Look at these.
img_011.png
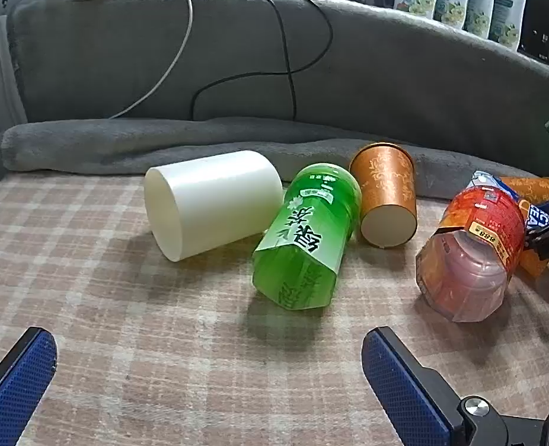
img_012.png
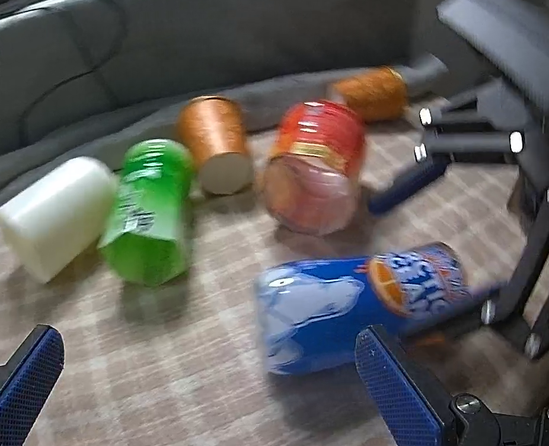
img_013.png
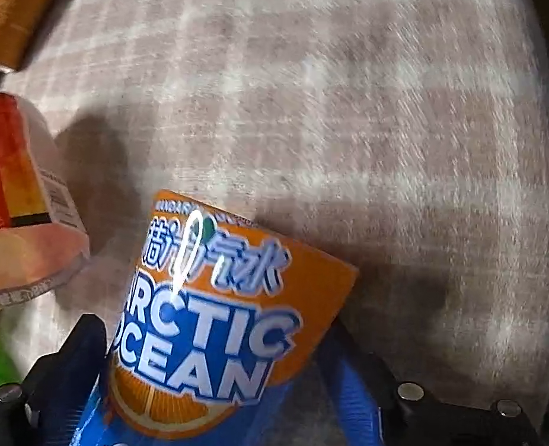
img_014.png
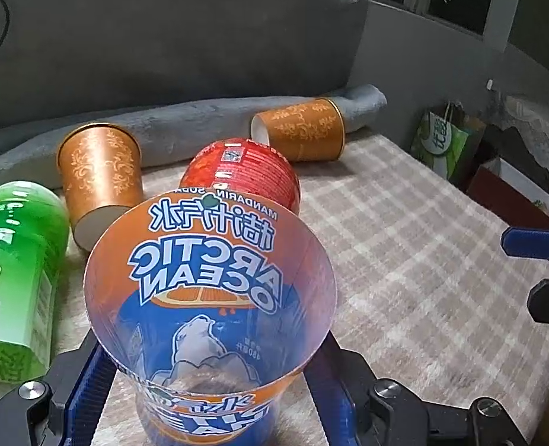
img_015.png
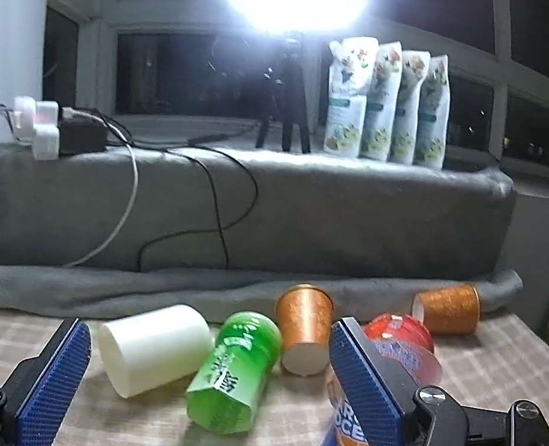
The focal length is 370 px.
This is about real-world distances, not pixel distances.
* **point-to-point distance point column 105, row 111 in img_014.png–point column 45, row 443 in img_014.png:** 0.325 m
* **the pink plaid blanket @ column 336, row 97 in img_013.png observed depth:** 0.143 m
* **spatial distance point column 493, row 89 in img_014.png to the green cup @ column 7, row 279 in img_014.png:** 1.179 m
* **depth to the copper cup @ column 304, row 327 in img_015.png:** 0.363 m
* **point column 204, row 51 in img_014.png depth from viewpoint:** 0.349 m
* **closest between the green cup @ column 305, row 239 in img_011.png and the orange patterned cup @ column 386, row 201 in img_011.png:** the green cup
